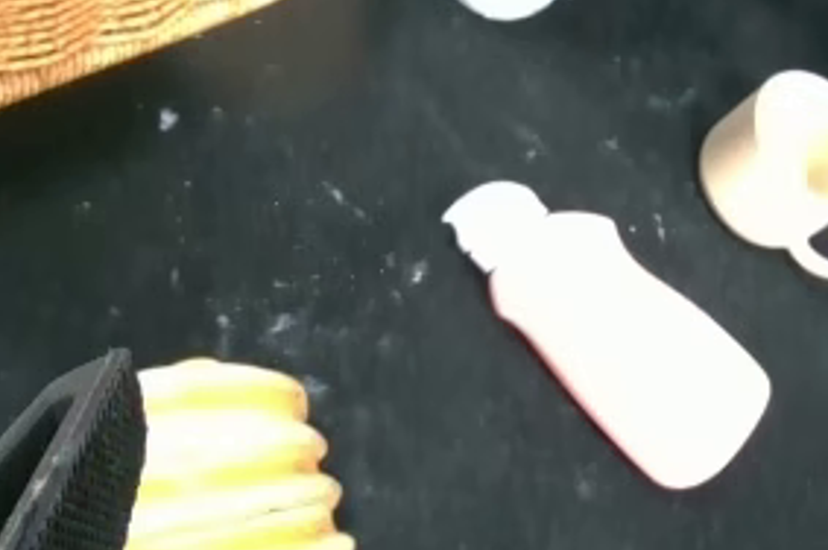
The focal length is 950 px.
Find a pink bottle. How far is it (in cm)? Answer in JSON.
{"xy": [656, 373], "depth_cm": 29.5}
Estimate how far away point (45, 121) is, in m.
0.277
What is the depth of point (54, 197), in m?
0.272
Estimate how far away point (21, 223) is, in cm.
26.6
